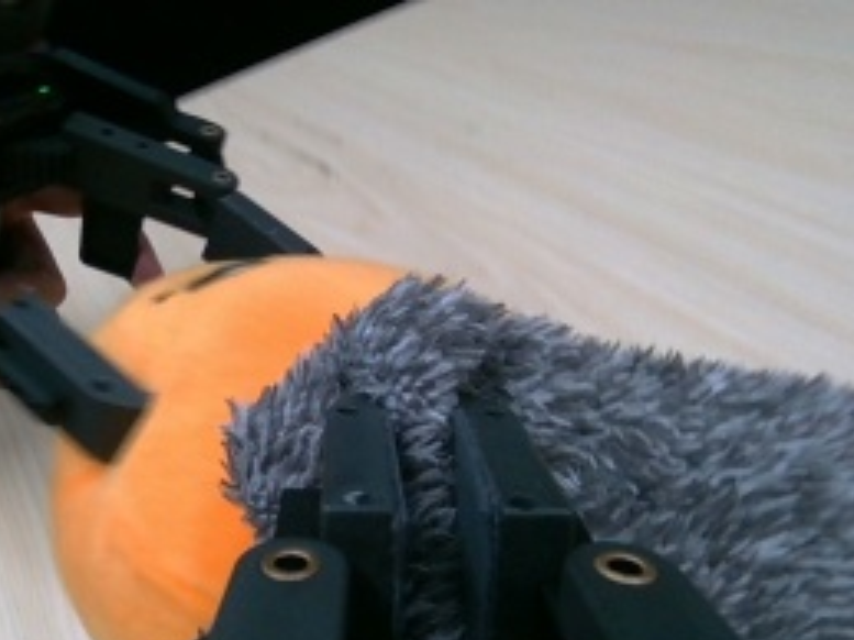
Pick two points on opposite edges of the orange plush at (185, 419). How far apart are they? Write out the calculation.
Physical span ≈ 8.5 cm
Opposite edges: (79, 613), (271, 262)
Apparent span = √((271 - 79)² + (613 - 262)²) = 400 px
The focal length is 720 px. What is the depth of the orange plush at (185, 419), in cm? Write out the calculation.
Distance = focal length · physical span / apparent span = 720 · 8.5 / 400 = 15.3 cm
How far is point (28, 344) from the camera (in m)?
0.150
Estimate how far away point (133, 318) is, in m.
0.164
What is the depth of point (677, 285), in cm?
27.8
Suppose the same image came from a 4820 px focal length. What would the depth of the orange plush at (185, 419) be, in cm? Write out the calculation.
Distance = focal length · physical span / apparent span = 4820 · 8.5 / 400 = 102.4 cm
